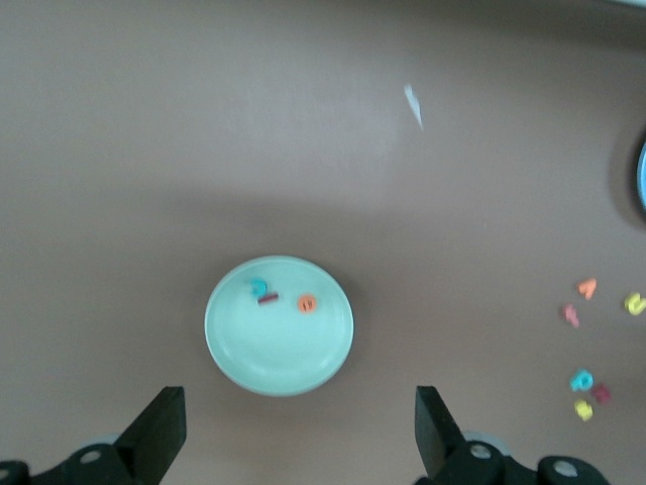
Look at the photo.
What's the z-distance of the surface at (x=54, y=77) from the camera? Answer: 462 mm
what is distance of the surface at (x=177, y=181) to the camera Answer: 498 mm
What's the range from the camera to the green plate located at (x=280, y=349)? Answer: 552 mm
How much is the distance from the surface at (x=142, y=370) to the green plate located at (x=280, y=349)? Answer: 199 mm
